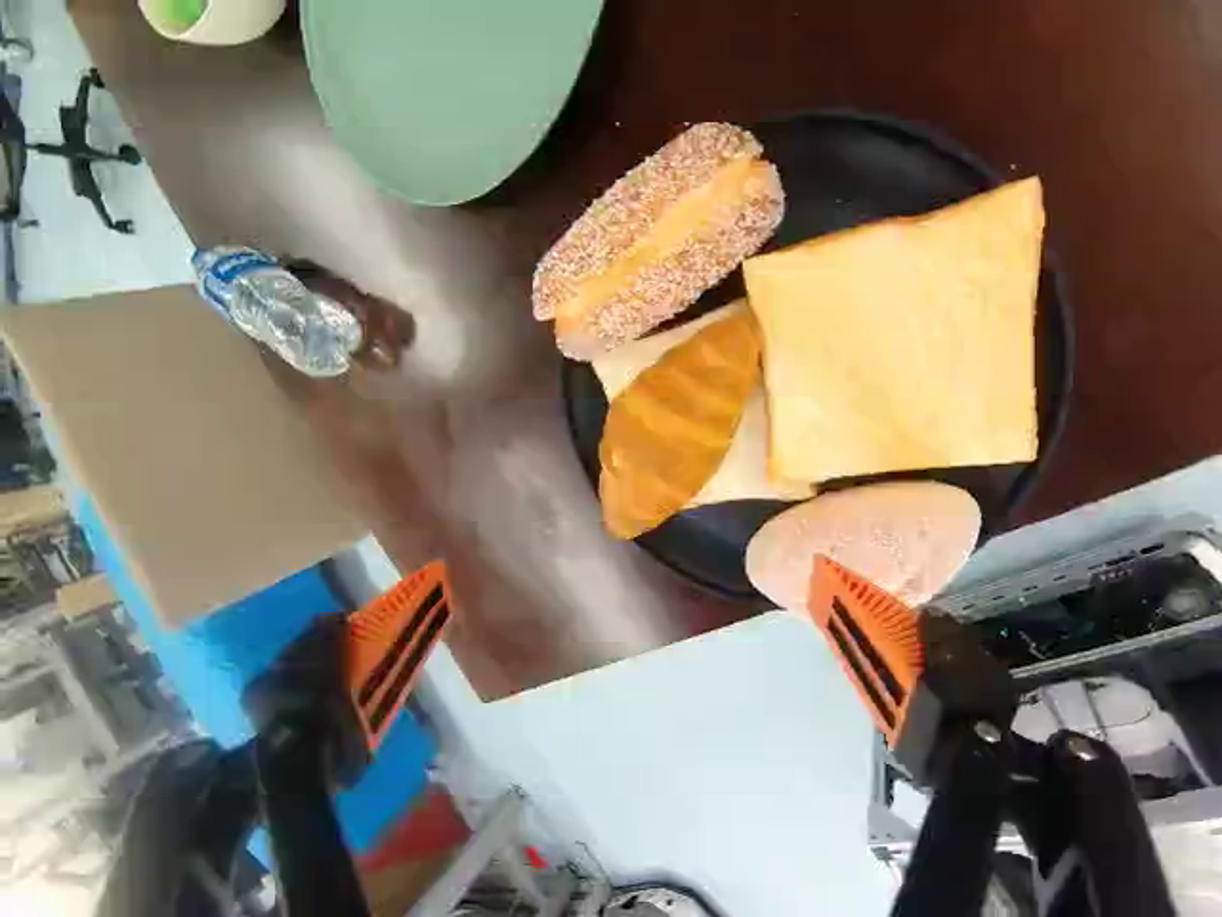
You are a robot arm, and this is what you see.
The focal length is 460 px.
### If columns are counted from the image's right edge, is the croissant near 676,419's column number minus the pale bun near 867,535's negative or positive?
positive

### If the sesame roll near 657,239 tows the pale bun near 867,535 behind it, which way is the pair heading in the image, left or right?
left

### Stitching this image onto the right end of a panorama, would the black plate near 821,172 sit nearer the stitch line than the far edge?
no

### Suppose the gripper picks items starting from the bottom of the frame and working up. Which of the croissant near 676,419 or the sesame roll near 657,239 does it pick first?
the croissant

